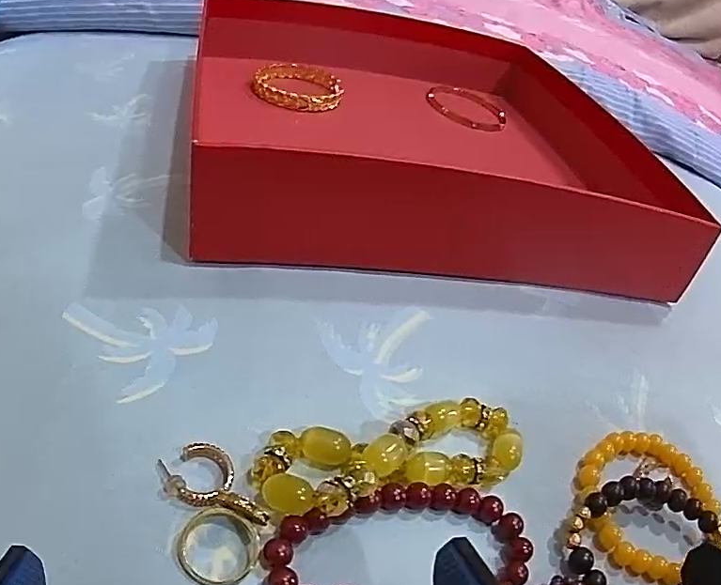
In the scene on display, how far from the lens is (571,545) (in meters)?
0.152

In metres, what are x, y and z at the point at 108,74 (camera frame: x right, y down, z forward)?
(-0.155, -0.149, 0.335)

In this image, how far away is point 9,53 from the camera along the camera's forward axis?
35.5 centimetres

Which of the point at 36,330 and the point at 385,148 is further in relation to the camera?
the point at 385,148

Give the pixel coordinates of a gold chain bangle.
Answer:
[297,87]

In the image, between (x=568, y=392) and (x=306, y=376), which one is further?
(x=568, y=392)

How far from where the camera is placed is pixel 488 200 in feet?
0.684

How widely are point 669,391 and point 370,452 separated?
0.152m

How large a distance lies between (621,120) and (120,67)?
39.1 centimetres

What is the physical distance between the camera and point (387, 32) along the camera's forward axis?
1.280ft

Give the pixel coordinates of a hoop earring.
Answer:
(200, 473)

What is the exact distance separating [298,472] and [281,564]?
30 millimetres

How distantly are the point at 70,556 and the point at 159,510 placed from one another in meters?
0.026

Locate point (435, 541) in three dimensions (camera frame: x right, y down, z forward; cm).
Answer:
(2.3, 6.7, 14.8)

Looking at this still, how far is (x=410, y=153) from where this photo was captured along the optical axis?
315 mm

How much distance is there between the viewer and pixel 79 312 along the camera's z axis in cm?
17.8

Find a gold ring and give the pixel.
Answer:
(211, 552)

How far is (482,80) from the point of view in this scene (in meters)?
0.427

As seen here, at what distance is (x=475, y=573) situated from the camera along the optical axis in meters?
0.099

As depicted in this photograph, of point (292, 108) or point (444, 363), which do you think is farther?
point (292, 108)

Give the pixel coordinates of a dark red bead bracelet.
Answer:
[399,562]

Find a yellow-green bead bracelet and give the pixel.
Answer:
[389, 463]

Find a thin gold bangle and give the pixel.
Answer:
[465, 107]
